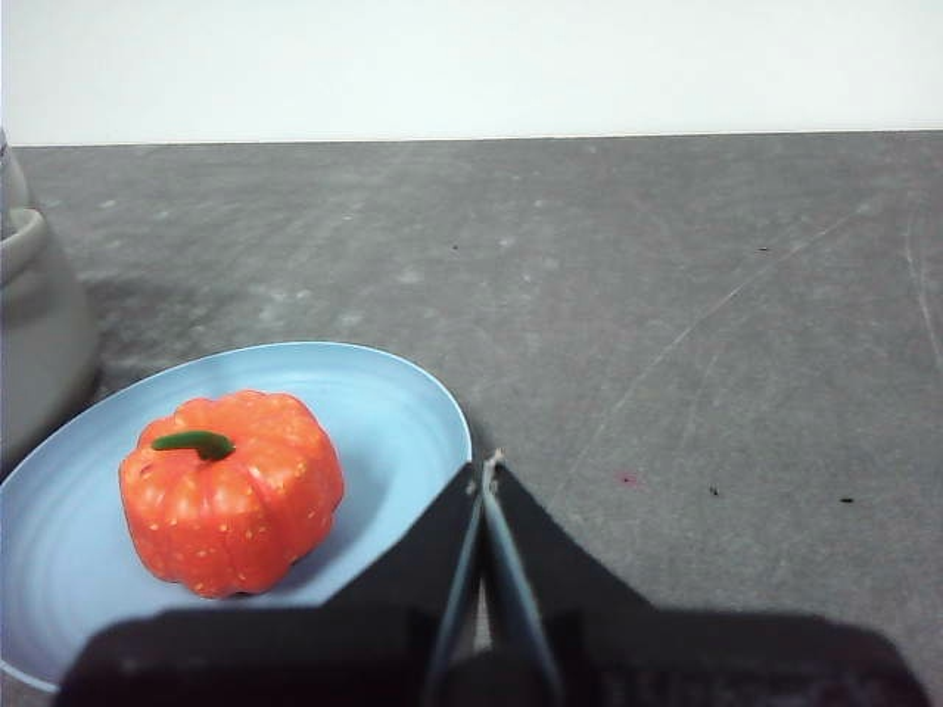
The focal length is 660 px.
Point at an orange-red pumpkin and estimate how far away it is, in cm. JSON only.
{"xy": [230, 489], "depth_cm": 23.1}
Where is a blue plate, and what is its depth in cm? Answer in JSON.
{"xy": [398, 405], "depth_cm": 33.7}
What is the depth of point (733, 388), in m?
0.343
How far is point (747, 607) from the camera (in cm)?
24.0
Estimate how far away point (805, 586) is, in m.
0.245
